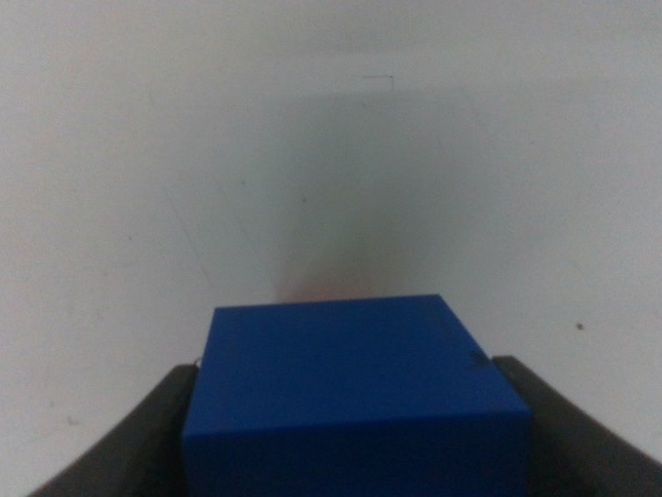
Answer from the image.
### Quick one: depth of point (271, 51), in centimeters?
28.2 cm.

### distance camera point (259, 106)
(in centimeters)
28.2 cm.

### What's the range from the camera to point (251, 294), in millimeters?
282 mm.

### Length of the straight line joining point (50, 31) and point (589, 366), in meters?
0.286 m.

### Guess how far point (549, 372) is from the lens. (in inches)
11.5 in.

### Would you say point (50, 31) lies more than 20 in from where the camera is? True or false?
False.

